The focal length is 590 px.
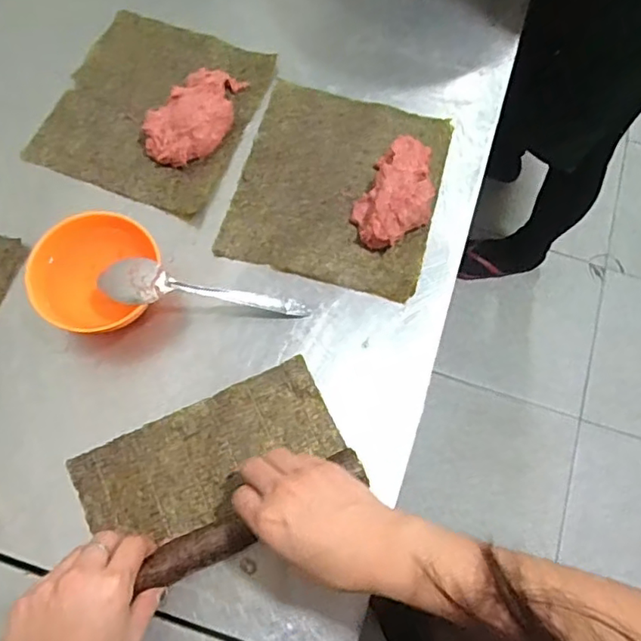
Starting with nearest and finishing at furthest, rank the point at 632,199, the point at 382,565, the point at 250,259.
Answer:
the point at 382,565 → the point at 250,259 → the point at 632,199

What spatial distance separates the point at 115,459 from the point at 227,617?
0.485ft

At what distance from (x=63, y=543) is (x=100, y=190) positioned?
0.311 meters

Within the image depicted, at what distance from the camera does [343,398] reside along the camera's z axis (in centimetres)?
49.1

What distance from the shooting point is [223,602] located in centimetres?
42.9

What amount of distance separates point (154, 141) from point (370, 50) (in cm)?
26.6

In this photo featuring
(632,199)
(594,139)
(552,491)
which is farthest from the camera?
(632,199)

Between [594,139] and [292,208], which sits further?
[594,139]

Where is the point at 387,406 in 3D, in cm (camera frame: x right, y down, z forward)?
(5.6, 7.1, 48.8)

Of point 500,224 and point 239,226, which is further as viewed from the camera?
point 500,224

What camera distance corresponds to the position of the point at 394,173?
541mm

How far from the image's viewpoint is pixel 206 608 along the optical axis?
42.7 cm

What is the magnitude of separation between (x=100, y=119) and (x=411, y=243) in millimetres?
326

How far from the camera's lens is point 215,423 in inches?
18.80

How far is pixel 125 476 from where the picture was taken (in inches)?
18.14

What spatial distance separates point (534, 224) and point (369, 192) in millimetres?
915

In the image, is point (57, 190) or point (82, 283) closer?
point (82, 283)

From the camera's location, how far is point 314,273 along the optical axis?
1.739ft

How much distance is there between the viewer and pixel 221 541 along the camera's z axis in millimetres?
423

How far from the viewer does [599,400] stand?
1.344m

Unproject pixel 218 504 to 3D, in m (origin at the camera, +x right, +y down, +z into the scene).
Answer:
(-0.080, 0.143, 0.456)

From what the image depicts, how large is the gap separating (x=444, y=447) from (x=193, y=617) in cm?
86.5

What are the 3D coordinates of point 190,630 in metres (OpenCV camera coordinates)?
(-0.094, 0.225, 0.426)
